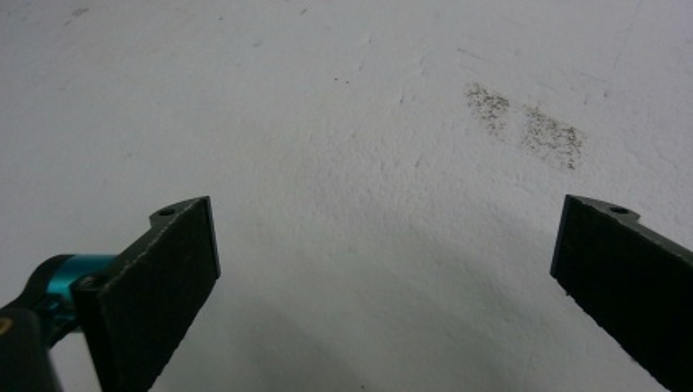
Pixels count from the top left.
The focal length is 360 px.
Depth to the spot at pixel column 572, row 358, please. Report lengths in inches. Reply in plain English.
Relative to the camera, the spot at pixel column 572, row 358 sits at a depth of 4.2 inches.
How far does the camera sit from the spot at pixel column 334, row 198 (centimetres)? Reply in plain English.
The spot at pixel column 334, row 198 lies at roughly 13.5 centimetres from the camera.
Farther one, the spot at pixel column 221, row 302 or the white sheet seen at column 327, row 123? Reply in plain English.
Of the spot at pixel column 221, row 302 and the white sheet seen at column 327, row 123, the one farther from the camera is the white sheet seen at column 327, row 123.
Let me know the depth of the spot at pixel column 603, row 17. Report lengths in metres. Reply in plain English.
From where the picture was taken, the spot at pixel column 603, row 17 is about 0.177 metres away.
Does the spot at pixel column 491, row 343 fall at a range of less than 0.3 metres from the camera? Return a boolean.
true
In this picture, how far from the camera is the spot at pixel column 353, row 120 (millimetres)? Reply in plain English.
The camera is separated from the spot at pixel column 353, row 120 by 153 millimetres.
